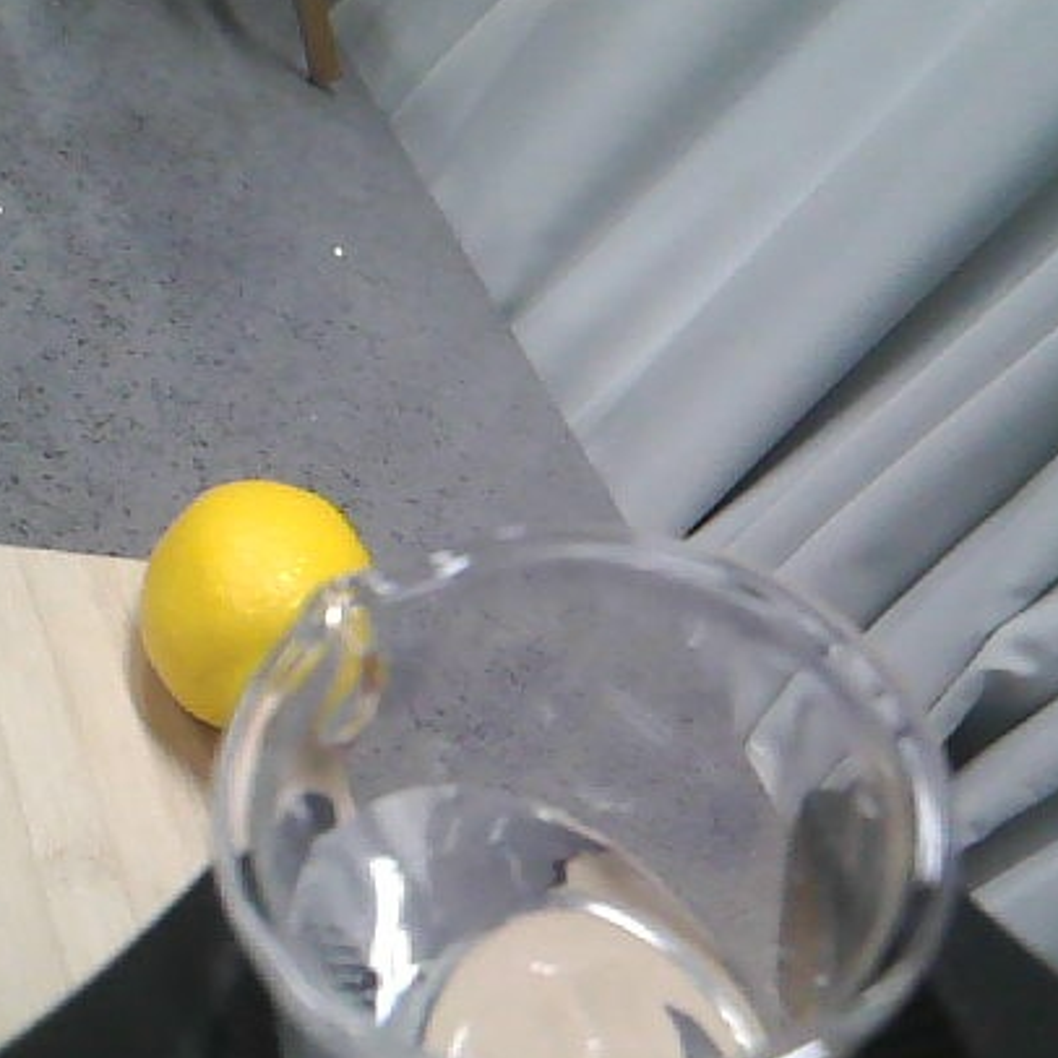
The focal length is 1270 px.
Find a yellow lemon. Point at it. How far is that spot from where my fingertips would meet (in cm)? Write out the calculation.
Where the fingertips would meet: pixel (584, 886), depth ≈ 11.7 cm
Yellow lemon: pixel (248, 598), depth ≈ 33.5 cm
Forward = object depth - fingertip depth = 33.5 - 11.7 = 21.8 cm
Right of the fingertips ≈ -8.7 cm
Down from the fingertips ≈ -1.7 cm
Straight-line distance = √(forward² + right² + down²) = √(21.8² + (-8.7)² + (-1.7)²) = 23.5 cm
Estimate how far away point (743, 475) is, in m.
0.707
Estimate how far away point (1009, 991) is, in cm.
8.2
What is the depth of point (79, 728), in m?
0.340
